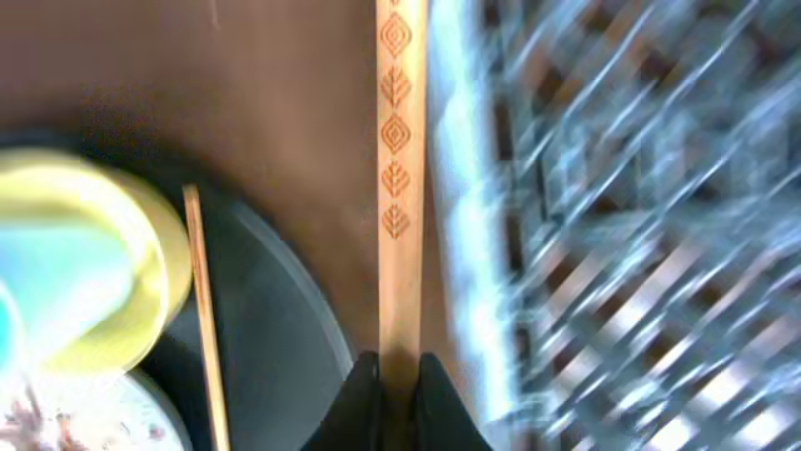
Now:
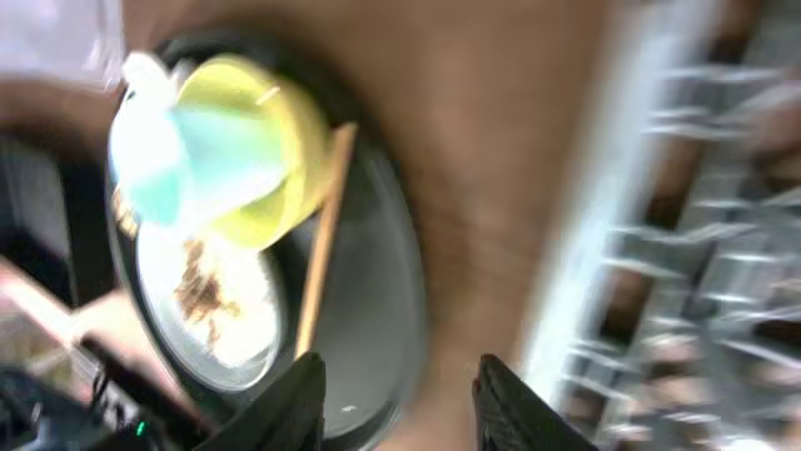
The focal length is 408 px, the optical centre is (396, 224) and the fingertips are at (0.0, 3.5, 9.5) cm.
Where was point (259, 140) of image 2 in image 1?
[95, 237]
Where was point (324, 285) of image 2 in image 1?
[223, 386]
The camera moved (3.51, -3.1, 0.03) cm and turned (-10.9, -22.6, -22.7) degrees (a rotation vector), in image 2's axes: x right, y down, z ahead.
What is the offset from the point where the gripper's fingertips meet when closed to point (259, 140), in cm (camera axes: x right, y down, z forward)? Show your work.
Match in image 1: (95, 237)
Lens distortion: small
Without the rotation = (95, 237) rotated by (10.9, 22.6, 22.7) degrees = (316, 92)
Shift in x = 316 - 259 = 57 px
Pixels from centre = 316 - 396 = -80 px
Depth = (focal length × move right - pixels from centre × move ahead) / shift = (408 × 3.51 - (-80) × 0.03) / 57 = (1432.08 - (-2.4)) / 57 = 1434.48 / 57 = 25.2 cm
Right of the camera = (x - centre x) × depth / focal length = (259 - 396) × 25.2 / 408 = -8.5 cm
Down from the camera = (y - centre y) × depth / focal length = (140 - 224) × 25.2 / 408 = -5.2 cm
Offset = (right, down, depth) - fingertips = (-8.5, -5.2, 25.2) - (0.0, 3.5, 9.5) = (-8.5, -8.7, 15.7) cm
Between the fingers? no
